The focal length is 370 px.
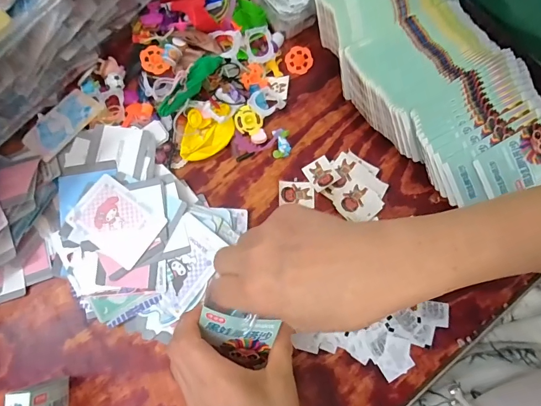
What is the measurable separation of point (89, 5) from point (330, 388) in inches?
18.78

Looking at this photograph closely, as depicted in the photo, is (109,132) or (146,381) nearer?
(146,381)

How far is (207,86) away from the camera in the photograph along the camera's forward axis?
1.397 ft

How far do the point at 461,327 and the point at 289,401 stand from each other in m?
0.200

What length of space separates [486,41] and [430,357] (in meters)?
0.326

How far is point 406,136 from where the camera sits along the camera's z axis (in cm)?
37.9

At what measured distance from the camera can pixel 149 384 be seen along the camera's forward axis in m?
0.363

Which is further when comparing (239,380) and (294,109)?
(294,109)

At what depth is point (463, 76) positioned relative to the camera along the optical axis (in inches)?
14.74

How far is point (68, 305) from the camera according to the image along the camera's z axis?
1.282 ft

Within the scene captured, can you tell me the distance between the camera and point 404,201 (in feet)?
1.323

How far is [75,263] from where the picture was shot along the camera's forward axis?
37.8 cm

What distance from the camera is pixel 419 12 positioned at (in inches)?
14.75

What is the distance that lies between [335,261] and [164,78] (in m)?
0.305

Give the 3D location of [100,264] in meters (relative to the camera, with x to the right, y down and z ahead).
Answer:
(-0.172, 0.062, 0.371)

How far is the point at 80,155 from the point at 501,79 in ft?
1.486

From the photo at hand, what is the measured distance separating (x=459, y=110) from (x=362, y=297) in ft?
0.865

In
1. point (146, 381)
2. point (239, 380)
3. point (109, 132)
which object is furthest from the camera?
point (109, 132)

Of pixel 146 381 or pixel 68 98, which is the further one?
pixel 68 98

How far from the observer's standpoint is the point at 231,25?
0.415 metres

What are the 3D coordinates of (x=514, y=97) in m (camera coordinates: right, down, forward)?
(0.252, -0.109, 0.382)

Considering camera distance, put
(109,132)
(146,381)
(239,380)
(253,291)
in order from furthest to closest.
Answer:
1. (109,132)
2. (146,381)
3. (239,380)
4. (253,291)

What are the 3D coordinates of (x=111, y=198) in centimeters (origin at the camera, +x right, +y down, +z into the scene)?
(-16.7, -0.5, 38.4)
